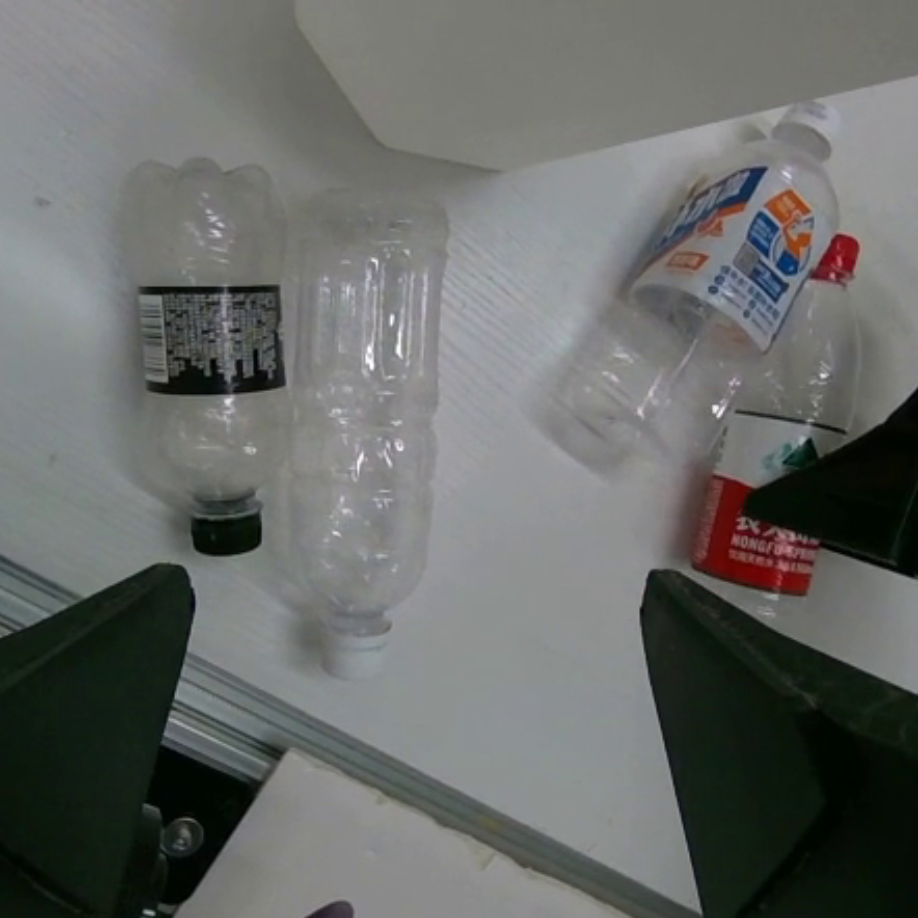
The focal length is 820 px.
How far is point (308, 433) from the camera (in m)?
0.347
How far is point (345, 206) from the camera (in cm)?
34.9
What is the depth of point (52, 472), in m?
0.346
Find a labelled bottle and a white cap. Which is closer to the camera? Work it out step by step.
Labelled bottle: at (204, 227), depth ≈ 30.2 cm
White cap: at (354, 657), depth ≈ 36.6 cm
Compare the depths: 30.2 < 36.6
Closer: labelled bottle
